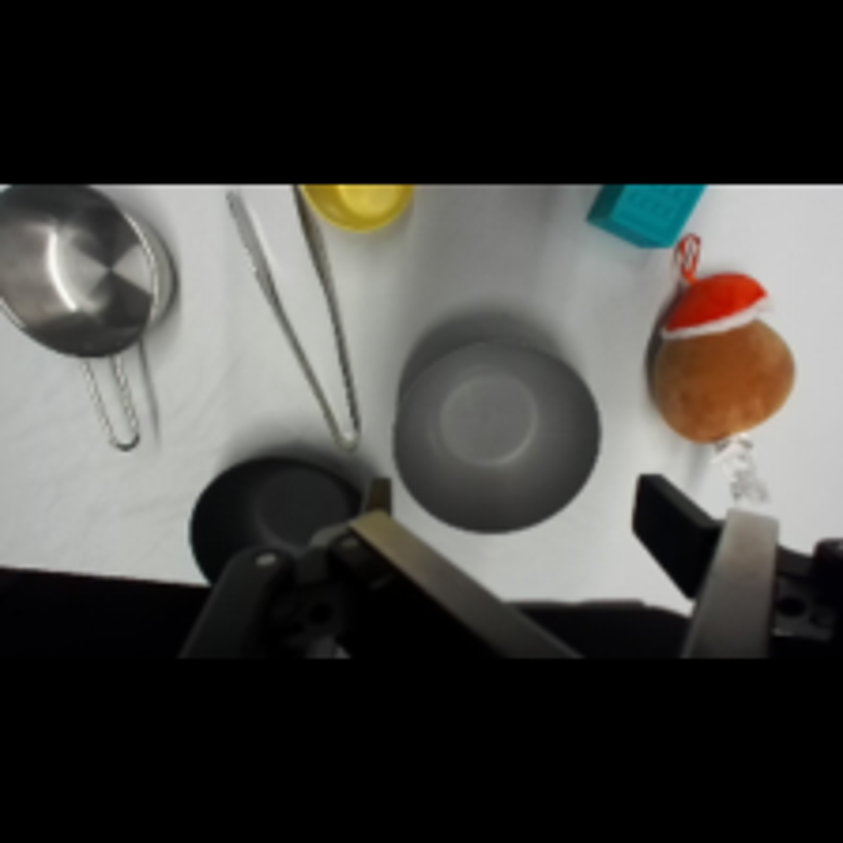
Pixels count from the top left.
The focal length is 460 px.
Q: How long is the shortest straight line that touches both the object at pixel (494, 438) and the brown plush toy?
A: 5.4 cm.
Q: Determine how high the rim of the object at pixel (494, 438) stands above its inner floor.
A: 5.1 cm.
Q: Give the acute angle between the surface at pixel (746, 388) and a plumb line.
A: 79 degrees.
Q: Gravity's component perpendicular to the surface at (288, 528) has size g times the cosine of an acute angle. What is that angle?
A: 1 degree.
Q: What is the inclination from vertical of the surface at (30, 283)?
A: 22 degrees.
